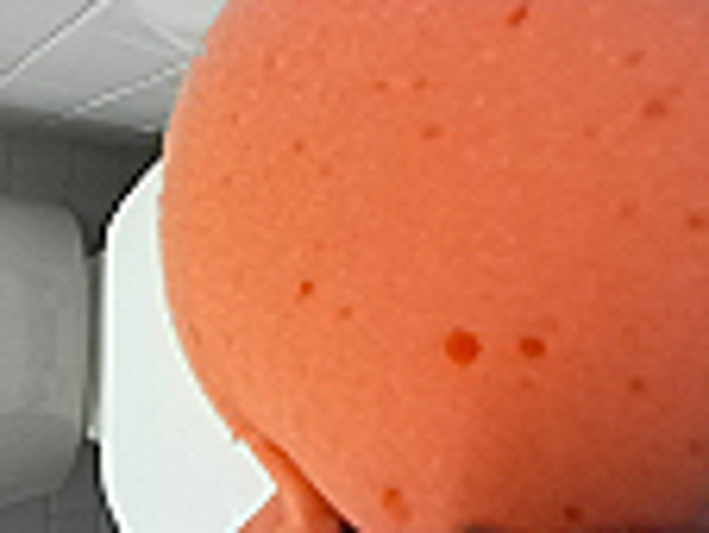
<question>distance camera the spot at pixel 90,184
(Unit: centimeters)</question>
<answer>74.8 centimeters from the camera.</answer>
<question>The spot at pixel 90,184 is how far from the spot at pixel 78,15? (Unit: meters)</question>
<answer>Straight line: 0.493 meters.</answer>
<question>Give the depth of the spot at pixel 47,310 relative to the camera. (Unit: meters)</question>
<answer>Its depth is about 0.521 meters.</answer>
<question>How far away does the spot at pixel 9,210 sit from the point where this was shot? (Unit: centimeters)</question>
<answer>Around 55.0 centimeters.</answer>
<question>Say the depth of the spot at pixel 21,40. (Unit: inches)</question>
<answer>13.7 inches.</answer>
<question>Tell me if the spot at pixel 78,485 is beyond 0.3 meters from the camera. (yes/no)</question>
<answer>Yes</answer>
